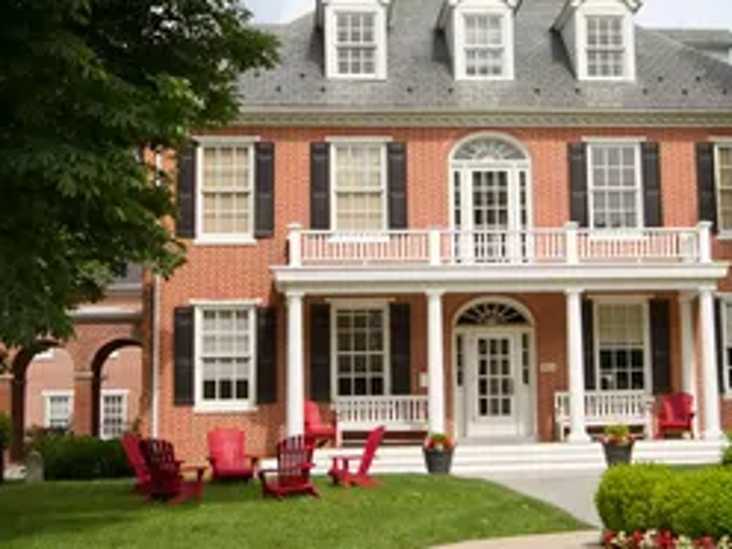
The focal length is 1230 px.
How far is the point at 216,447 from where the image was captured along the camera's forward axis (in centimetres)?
1839

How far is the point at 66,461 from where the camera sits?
987 inches

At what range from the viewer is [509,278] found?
24.1 meters

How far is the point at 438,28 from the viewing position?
28.3 m

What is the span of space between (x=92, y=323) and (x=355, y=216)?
34.7ft

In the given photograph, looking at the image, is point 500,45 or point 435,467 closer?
point 435,467

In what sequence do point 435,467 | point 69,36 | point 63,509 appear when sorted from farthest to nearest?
1. point 435,467
2. point 63,509
3. point 69,36

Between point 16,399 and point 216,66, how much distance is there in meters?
17.8

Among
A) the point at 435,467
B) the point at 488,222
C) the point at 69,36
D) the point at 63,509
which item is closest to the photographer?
the point at 69,36

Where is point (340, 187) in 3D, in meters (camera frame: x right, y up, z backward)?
(-0.50, 1.82, -25.96)

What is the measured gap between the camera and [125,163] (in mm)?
12366

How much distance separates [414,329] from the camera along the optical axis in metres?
25.6

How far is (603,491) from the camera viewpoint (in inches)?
462

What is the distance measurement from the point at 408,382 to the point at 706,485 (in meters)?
14.8

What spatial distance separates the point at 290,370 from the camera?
2431cm

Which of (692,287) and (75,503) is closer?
(75,503)

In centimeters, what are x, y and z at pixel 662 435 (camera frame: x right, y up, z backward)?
(597, -324, -2429)

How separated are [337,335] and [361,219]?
246 cm

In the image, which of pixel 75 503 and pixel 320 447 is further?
pixel 320 447

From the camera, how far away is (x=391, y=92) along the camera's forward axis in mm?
26513

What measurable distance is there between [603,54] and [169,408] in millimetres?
12114

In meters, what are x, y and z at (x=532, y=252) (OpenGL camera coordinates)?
(3.38, 0.45, -24.70)

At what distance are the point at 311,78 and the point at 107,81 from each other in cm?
1535
